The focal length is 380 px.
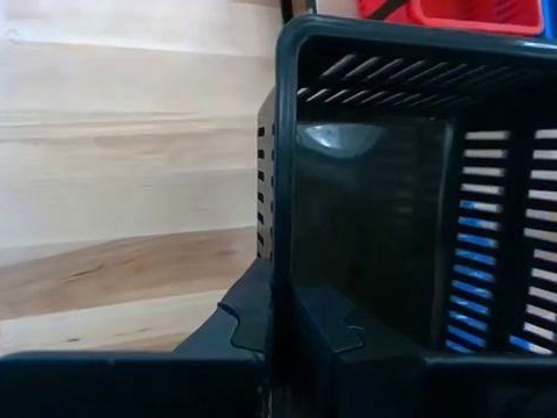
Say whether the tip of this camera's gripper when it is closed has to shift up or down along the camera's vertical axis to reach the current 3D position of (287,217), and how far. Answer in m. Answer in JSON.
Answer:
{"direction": "up", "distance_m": 0.018}

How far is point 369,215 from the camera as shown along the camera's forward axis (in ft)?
0.594

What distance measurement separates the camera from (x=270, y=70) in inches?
11.94

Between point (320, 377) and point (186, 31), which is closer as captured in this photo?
point (320, 377)

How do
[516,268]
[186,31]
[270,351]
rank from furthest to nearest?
[186,31]
[516,268]
[270,351]

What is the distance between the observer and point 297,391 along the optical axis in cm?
8.4

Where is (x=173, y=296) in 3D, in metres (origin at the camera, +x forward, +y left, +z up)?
(0.264, 0.076, -0.063)

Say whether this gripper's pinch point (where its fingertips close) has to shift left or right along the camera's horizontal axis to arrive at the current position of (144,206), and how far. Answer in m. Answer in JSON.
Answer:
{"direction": "left", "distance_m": 0.096}

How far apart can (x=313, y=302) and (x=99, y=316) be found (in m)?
0.217

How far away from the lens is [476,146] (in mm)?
186

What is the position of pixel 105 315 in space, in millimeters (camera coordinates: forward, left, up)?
(245, 118, -72)

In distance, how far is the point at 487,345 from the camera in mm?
179

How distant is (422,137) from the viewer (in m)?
0.186

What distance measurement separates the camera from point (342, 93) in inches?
5.90

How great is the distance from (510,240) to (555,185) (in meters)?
0.029

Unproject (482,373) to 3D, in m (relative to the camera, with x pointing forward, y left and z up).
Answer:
(0.037, -0.019, -0.015)

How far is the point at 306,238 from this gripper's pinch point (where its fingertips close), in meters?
0.064

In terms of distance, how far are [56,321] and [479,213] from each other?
25.6 cm

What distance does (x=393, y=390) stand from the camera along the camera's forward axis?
0.145ft

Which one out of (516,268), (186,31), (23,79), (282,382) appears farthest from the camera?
(186,31)

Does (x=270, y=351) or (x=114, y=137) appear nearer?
(x=270, y=351)

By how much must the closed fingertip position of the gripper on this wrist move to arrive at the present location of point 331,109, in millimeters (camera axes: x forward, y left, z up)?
(57, -22, 64)

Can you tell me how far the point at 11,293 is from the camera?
225mm

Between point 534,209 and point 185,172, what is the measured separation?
207 millimetres

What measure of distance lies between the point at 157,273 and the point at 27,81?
155 mm

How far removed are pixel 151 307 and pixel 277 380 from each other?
191 millimetres

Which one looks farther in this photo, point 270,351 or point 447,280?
point 447,280
